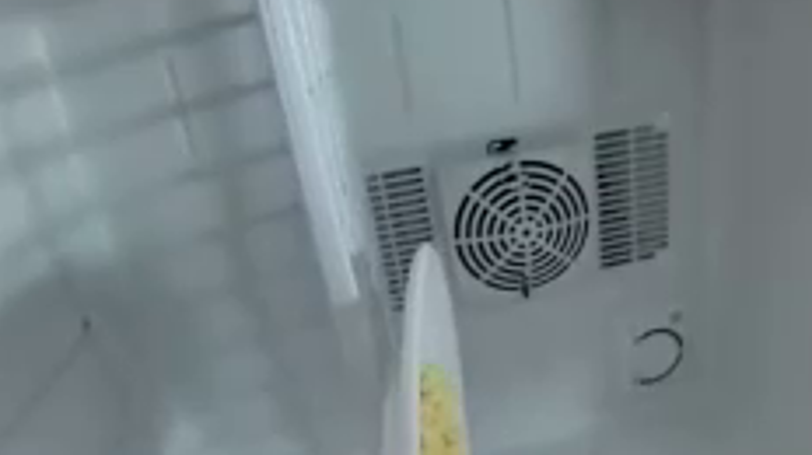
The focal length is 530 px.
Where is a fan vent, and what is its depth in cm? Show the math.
Location: (519, 218)
Endpoints: (471, 275), (570, 176)
Size in the image = sqrt((570 - 471)**2 + (275 - 176)**2) = 140 px
Real size ~ 8.2 cm
Depth = focal length * real size / size in the image = 530 * 8.2 / 140 = 31.0 cm
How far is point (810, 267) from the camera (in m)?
0.23
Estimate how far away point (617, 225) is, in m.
0.31
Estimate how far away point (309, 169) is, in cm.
11.1
